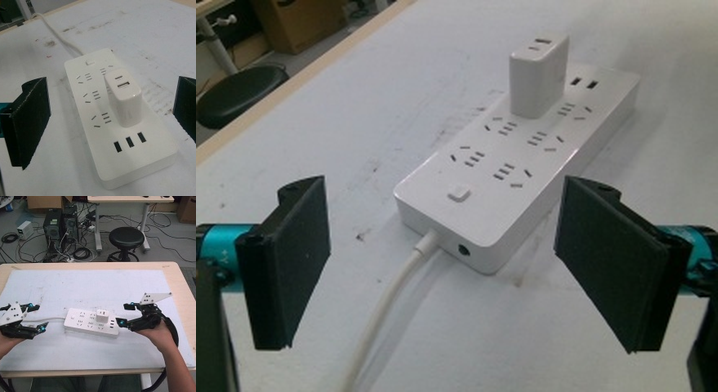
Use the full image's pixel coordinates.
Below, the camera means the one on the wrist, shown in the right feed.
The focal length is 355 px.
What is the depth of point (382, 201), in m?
0.290
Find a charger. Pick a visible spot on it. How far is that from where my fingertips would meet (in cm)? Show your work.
Where the fingertips would meet: at (441, 219), depth: about 11.4 cm
Charger: at (539, 72), depth: about 25.1 cm
Ahead = object depth - fingertip depth = 25.1 - 11.4 = 13.7 cm
Right of the fingertips: about 8.1 cm
Down from the fingertips: about -9.5 cm
Total distance = sqrt(ahead^2 + right^2 + down^2) = sqrt(13.7^2 + 8.1^2 + (-9.5)^2) = 18.5 cm
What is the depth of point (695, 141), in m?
0.266
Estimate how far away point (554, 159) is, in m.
0.242
